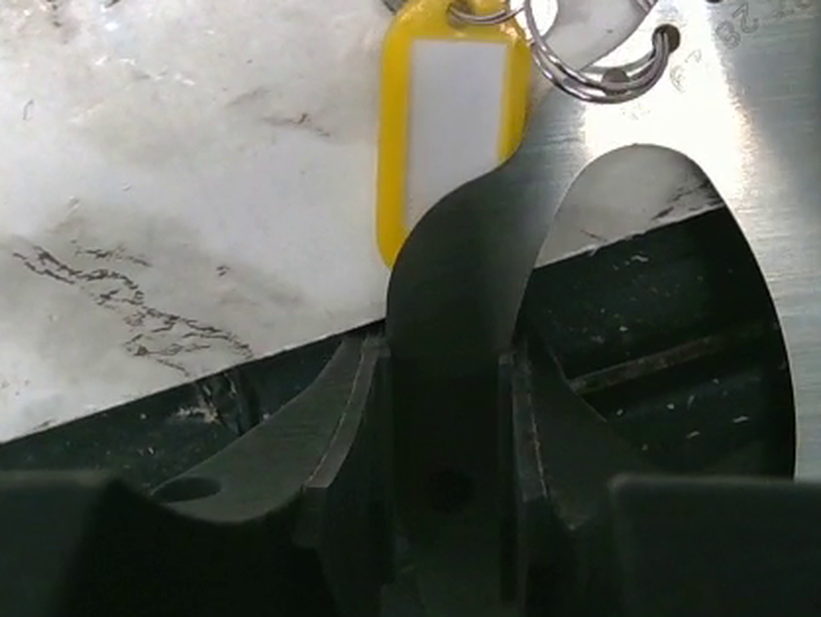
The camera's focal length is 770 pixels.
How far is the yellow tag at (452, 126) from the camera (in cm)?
11.8
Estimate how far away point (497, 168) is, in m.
0.121
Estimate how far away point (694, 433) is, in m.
0.143
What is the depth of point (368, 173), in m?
0.125
